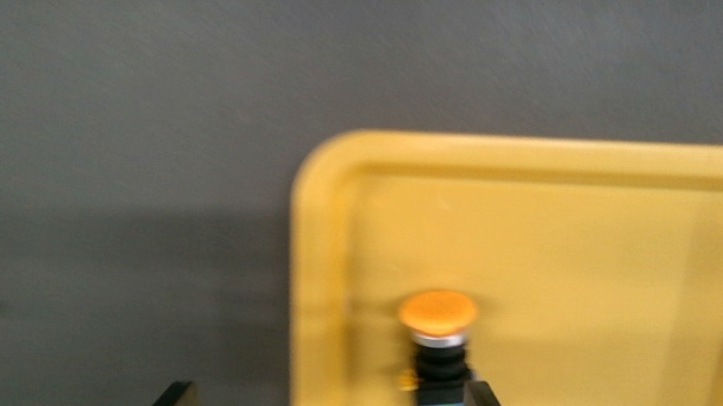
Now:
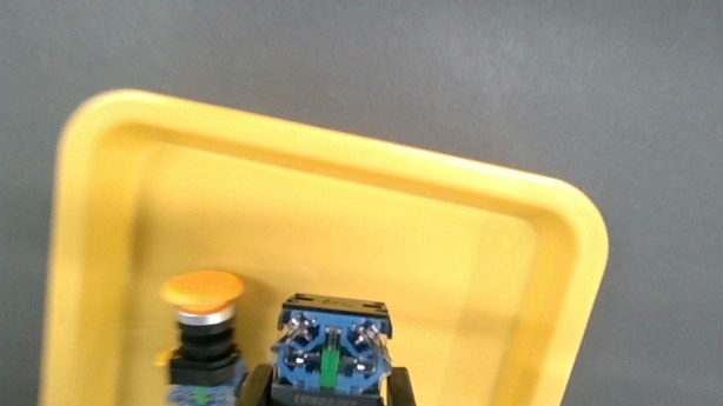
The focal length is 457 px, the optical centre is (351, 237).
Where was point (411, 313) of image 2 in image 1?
[634, 307]
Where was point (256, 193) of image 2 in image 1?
[470, 210]
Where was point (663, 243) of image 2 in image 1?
out of view
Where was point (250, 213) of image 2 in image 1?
[465, 230]
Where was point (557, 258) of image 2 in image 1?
out of view
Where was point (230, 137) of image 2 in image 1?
[464, 162]
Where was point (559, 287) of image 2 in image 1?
out of view
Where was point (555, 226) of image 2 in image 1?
out of view
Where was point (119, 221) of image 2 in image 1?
[341, 255]
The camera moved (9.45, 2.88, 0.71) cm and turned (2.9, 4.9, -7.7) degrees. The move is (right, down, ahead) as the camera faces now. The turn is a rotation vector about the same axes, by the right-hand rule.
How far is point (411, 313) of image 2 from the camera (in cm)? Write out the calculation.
Same point in image 1: (634, 307)
Lens distortion: small
With the camera's turn undone = (634, 307) rotated by (-2.9, -4.9, 7.7) degrees = (573, 361)
Shift in x = 573 - 411 = 162 px
Pixels from centre = 573 - 351 = 222 px
Depth = (focal length · move right - pixels from centre · move ahead) / shift = (457 · 9.45 - 222 · 0.71) / 162 = (4318.65 - 157.62) / 162 = 4161.03 / 162 = 25.7 cm
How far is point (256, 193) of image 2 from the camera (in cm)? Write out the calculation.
Same point in image 1: (470, 210)
Lens distortion: small
With the camera's turn undone = (470, 210) rotated by (-2.9, -4.9, 7.7) degrees = (430, 247)
Shift in x = 430 - 256 = 174 px
Pixels from centre = 430 - 351 = 79 px
Depth = (focal length · move right - pixels from centre · move ahead) / shift = (457 · 9.45 - 79 · 0.71) / 174 = (4318.65 - 56.09) / 174 = 4262.56 / 174 = 24.5 cm
